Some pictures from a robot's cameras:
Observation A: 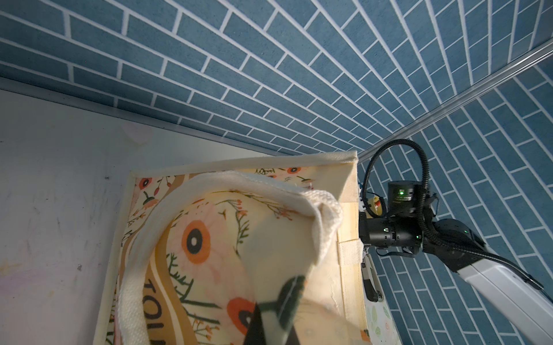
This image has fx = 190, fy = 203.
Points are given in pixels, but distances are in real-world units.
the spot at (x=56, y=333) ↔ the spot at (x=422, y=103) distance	95.3 centimetres
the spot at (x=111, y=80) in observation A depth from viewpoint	34.0 centimetres
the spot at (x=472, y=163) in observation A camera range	62.8 centimetres
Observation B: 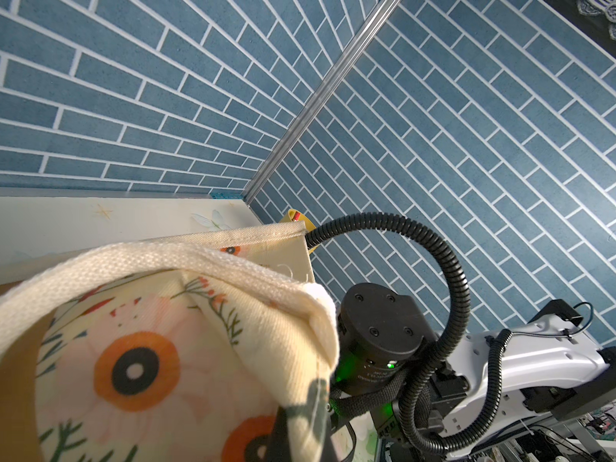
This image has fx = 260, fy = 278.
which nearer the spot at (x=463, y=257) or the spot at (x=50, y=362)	the spot at (x=50, y=362)
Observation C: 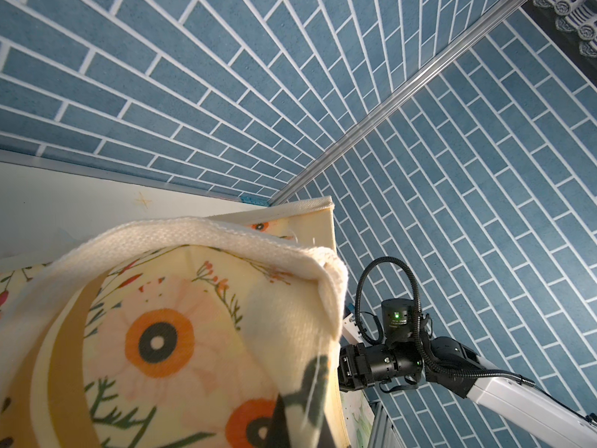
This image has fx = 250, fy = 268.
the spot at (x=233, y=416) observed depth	7.5 centimetres
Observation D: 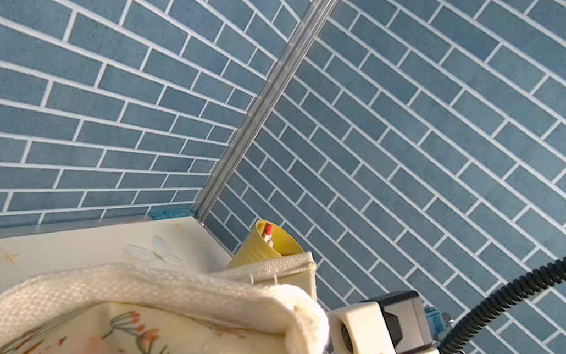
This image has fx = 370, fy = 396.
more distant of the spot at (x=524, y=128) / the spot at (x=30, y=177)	the spot at (x=524, y=128)
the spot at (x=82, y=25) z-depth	44.9 centimetres
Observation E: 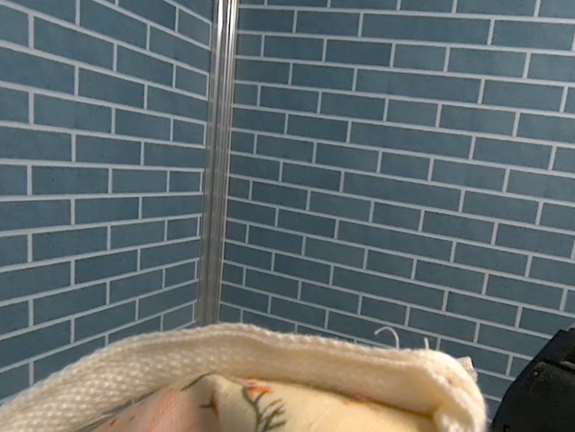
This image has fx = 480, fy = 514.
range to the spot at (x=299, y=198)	91.3 centimetres
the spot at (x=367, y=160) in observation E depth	84.8 centimetres
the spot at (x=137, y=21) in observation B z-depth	35.5 centimetres
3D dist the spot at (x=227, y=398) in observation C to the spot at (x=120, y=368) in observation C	4.5 centimetres
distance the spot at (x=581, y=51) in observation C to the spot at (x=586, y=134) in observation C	17.8 centimetres
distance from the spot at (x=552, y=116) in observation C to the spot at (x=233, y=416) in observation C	88.7 centimetres
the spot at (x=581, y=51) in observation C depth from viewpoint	60.6 centimetres
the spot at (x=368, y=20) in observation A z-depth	34.8 centimetres
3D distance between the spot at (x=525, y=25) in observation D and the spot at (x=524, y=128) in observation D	16.1 centimetres
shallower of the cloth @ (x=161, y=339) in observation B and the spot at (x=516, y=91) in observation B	the cloth @ (x=161, y=339) in observation B
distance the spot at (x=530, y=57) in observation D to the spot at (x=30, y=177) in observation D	82.4 centimetres
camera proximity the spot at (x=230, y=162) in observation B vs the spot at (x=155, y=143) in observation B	the spot at (x=155, y=143) in observation B
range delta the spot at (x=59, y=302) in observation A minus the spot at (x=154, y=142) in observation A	-16.0 centimetres
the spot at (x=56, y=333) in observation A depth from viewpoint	23.1 centimetres
